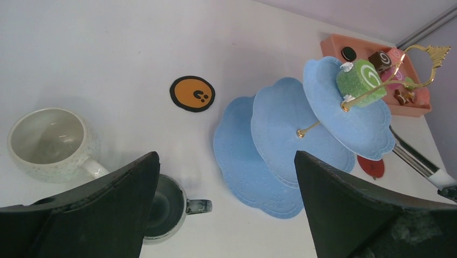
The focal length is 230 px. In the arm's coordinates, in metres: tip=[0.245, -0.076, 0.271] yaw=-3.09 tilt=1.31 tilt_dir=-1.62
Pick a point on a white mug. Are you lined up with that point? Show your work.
White mug: pixel (53, 139)
Where the gripper would land if lowered straight down: (180, 195)
Gap right in the picture ≈ -0.181 m
Gap up in the picture ≈ 0.079 m
Picture right, in the arm's axes = (cos(yaw), sin(yaw)) = (cos(-3.09), sin(-3.09)) = (-0.999, -0.052)
Picture up, in the arm's axes = (-sin(yaw), cos(yaw)) = (0.052, -0.999)
Move = gap right · picture right + gap up · picture up = -0.181 · (-0.999, -0.052) + 0.079 · (0.052, -0.999) = (0.185, -0.070) m
Goal = tip + move = (0.245, -0.076) + (0.185, -0.070) = (0.430, -0.146) m
Length of the move = √(0.185² + (-0.070)²) = 0.198 m
Lined up (within 0.02 m)? 0.198 ≥ 0.02, so no
